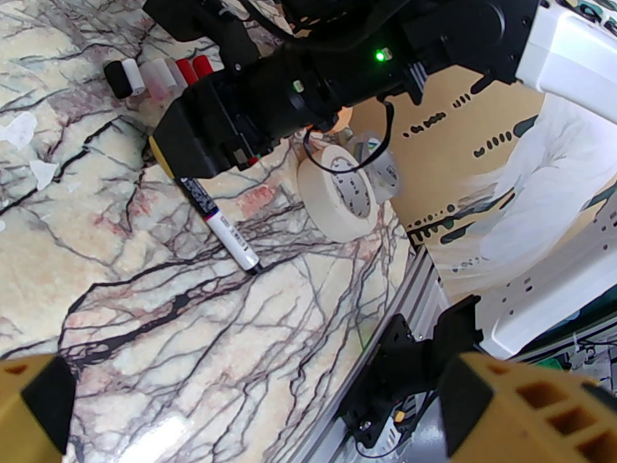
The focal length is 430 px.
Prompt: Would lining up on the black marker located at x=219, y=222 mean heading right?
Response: No

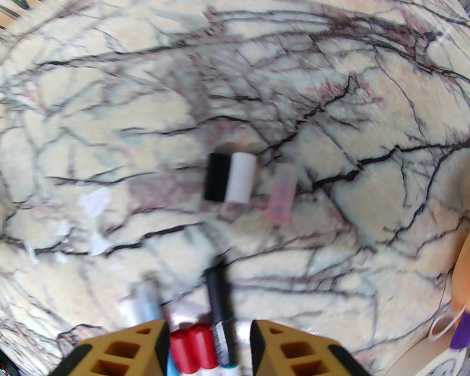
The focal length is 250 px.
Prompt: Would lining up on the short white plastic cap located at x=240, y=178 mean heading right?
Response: Yes

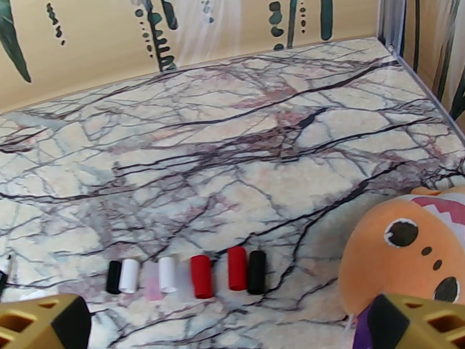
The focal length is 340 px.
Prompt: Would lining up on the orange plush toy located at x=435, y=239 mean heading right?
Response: Yes

